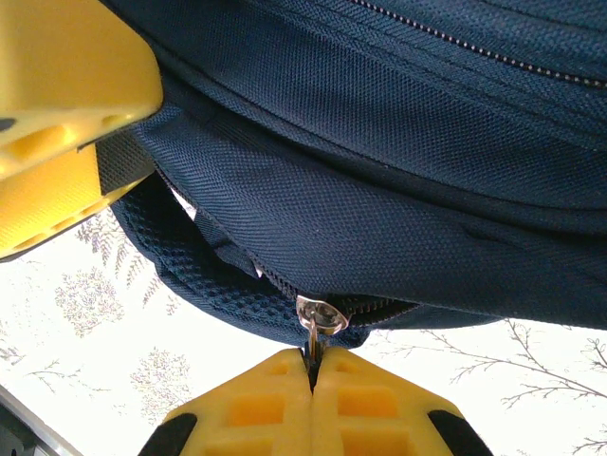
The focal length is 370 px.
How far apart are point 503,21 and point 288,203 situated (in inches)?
2.19

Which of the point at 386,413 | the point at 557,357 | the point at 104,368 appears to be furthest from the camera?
the point at 104,368

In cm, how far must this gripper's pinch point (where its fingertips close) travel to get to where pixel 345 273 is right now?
2.9

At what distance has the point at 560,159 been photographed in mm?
78

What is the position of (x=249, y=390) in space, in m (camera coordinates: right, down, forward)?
(-0.011, 0.031, 0.071)

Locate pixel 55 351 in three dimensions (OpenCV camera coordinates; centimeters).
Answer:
(-19.8, 9.7, 28.9)

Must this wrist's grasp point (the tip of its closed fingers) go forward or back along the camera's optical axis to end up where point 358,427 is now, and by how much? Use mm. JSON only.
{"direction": "back", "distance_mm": 34}

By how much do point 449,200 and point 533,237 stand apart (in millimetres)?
21

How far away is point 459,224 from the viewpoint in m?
0.079

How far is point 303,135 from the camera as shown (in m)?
0.084

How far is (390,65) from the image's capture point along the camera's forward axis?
81mm

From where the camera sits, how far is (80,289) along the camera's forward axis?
274 millimetres

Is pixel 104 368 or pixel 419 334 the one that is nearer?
pixel 419 334

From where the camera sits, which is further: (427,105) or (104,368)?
(104,368)

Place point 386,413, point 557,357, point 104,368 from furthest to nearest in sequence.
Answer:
point 104,368 > point 557,357 > point 386,413

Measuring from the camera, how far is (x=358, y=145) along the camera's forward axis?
3.25 inches

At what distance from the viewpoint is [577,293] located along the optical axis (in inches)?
3.26

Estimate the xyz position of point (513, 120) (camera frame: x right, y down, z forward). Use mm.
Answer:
(44, -23, 78)

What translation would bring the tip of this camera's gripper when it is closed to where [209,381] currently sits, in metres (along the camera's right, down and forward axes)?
(-0.062, 0.060, 0.136)

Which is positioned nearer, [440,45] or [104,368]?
[440,45]

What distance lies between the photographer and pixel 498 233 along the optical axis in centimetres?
8.1

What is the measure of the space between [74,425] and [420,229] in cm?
32.6

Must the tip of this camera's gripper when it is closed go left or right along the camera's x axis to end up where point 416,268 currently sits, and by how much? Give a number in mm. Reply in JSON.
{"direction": "right", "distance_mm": 23}

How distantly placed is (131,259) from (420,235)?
226 millimetres

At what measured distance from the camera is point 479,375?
0.552ft
